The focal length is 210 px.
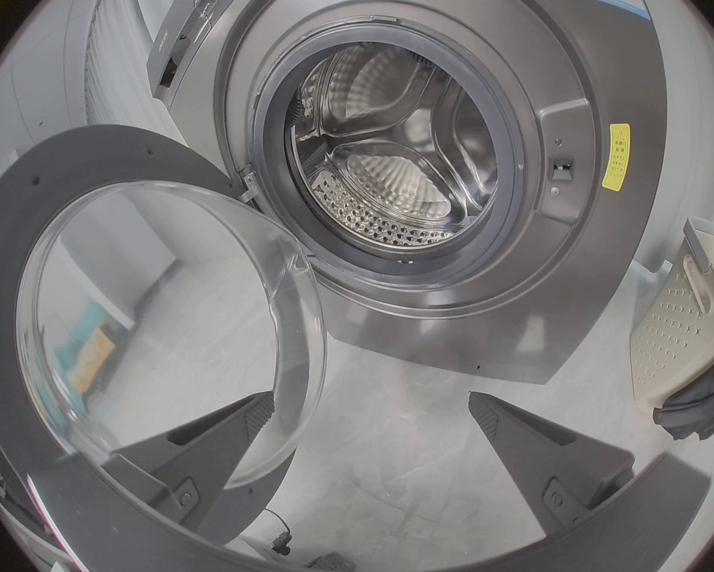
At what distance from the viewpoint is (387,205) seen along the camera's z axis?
53.4 centimetres

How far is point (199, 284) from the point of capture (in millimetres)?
1690

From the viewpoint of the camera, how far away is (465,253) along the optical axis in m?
0.233

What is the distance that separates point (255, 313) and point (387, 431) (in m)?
0.847

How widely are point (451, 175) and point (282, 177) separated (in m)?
0.357

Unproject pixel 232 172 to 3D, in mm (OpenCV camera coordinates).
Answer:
(-204, -184, 295)

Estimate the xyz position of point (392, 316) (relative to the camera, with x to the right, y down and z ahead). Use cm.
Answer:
(6.6, 5.6, 39.1)

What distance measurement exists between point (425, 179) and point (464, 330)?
35.0 cm

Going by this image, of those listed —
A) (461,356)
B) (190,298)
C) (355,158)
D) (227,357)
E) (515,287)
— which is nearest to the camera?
(515,287)

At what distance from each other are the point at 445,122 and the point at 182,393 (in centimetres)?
142.6

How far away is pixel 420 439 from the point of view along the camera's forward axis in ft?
1.326

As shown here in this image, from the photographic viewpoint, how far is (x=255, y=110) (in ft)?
0.639

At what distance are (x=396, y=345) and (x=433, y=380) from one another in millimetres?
139

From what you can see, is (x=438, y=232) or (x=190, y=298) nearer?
(x=438, y=232)

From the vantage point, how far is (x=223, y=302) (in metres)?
1.256

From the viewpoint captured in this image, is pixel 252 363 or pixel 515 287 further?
pixel 252 363

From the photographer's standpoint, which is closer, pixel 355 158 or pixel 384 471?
pixel 384 471

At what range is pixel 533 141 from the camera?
0.378 feet

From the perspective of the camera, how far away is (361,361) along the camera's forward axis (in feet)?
2.001

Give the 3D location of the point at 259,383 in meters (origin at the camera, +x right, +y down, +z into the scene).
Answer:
(-0.358, 0.352, 0.697)

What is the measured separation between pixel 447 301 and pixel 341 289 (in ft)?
0.650

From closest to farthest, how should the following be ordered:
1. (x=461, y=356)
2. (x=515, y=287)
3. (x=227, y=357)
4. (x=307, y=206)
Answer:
(x=515, y=287)
(x=307, y=206)
(x=461, y=356)
(x=227, y=357)

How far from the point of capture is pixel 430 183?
458 millimetres
